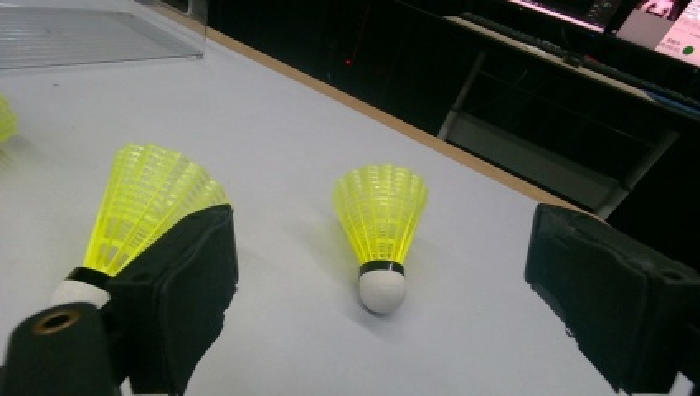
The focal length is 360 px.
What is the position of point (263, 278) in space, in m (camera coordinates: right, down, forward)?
(-0.048, 0.045, 0.199)

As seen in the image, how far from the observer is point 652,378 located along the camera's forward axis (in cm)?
6.2

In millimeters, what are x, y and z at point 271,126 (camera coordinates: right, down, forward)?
(-76, -70, 349)

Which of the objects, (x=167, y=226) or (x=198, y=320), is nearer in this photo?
(x=198, y=320)

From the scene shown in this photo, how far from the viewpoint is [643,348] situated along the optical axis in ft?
0.202

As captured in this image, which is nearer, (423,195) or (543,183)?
(423,195)

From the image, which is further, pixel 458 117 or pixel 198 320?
pixel 458 117

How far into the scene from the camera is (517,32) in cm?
127.9

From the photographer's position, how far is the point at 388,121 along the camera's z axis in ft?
1.652

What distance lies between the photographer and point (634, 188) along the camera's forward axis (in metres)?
1.418

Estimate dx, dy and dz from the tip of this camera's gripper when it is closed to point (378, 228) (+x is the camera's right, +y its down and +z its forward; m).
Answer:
(0.008, 0.011, 0.095)

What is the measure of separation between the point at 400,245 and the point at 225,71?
1.079 feet

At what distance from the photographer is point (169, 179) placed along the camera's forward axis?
159 mm

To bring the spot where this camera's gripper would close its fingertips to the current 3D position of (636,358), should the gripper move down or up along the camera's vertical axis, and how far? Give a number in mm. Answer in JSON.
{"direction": "down", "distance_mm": 22}

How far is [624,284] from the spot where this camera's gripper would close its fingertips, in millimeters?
64

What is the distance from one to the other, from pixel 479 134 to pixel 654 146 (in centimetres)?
63.4

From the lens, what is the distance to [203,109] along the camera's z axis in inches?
13.16

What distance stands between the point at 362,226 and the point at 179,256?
149 mm

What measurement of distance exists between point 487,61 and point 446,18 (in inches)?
19.38

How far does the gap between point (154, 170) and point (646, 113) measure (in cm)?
117.4

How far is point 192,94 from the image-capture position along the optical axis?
352mm

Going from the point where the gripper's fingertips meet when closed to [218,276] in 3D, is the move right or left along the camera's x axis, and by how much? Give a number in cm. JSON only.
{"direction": "left", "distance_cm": 3.8}

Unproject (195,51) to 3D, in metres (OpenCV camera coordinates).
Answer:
(-0.183, -0.174, 0.426)

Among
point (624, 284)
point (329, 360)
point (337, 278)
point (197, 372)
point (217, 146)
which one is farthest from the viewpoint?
point (217, 146)

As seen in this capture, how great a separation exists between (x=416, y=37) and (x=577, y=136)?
2.578 feet

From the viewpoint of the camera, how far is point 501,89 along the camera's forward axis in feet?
5.036

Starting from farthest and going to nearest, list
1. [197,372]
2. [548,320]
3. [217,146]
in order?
[217,146]
[548,320]
[197,372]
